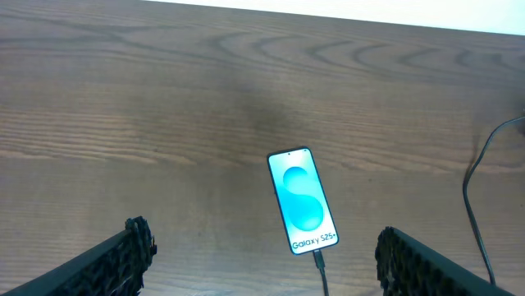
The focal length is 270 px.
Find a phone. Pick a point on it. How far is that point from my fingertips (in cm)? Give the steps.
Where the fingertips would meet: pixel (261, 242), depth ≈ 9.5 cm
Phone: pixel (299, 192), depth ≈ 42.2 cm
Ahead = object depth − fingertip depth = 42.2 − 9.5 = 32.7 cm
Right of the fingertips ≈ 5.7 cm
Down from the fingertips ≈ 3.7 cm
Total distance = √(ahead² + right² + down²) = √(32.7² + 5.7² + 3.7²) = 33.4 cm
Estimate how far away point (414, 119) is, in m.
0.507
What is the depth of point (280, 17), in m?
0.575
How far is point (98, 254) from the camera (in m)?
0.070
